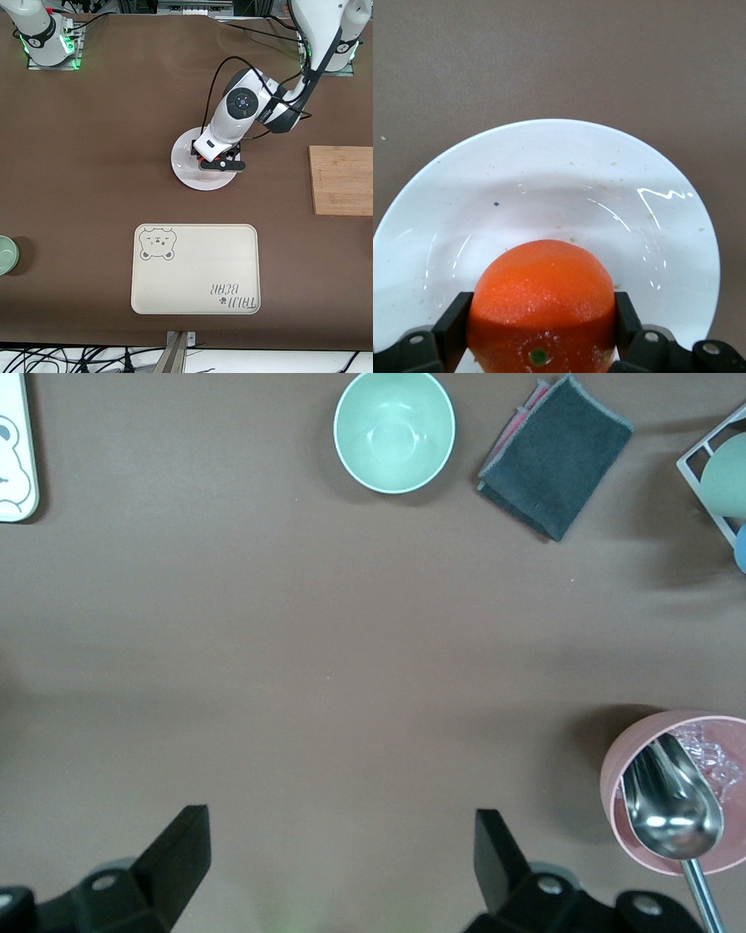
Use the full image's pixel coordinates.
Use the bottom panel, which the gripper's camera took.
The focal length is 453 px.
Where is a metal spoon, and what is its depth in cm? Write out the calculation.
Position in the image: (669, 808)
Opposite edges: (661, 855), (721, 814)
Size in the image = √((721 - 661)² + (855 - 814)²) = 73 px
Physical size ≈ 8.1 cm
Depth = focal length × physical size / size in the image = 453 × 8.1 / 73 = 50.3 cm
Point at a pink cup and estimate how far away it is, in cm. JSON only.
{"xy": [621, 765], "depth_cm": 48.5}
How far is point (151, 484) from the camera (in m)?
0.50
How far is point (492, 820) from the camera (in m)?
0.14
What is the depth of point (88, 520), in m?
0.51
